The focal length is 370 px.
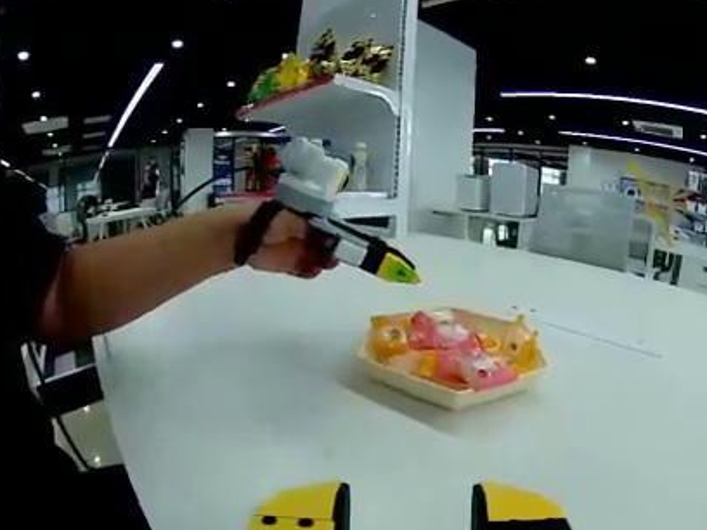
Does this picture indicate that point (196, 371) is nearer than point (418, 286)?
Yes

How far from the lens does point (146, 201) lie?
19.855 ft

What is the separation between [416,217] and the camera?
3043mm

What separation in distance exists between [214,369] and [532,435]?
347 mm

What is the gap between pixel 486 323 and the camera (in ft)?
1.480

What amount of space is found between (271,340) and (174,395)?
16.6 centimetres

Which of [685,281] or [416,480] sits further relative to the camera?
[685,281]

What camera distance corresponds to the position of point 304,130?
4.978 feet

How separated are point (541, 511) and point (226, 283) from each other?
30.31 inches

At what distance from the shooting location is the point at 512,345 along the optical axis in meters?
0.384

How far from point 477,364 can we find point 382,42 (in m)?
1.304

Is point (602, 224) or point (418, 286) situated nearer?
point (418, 286)

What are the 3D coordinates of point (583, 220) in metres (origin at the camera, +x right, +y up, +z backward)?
(0.969, 0.218, -1.341)

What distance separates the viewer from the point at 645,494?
165 mm

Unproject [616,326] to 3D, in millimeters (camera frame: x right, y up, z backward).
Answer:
(433, -93, -488)

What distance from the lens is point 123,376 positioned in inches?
14.54

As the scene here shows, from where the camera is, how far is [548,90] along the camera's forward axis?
4.255 metres
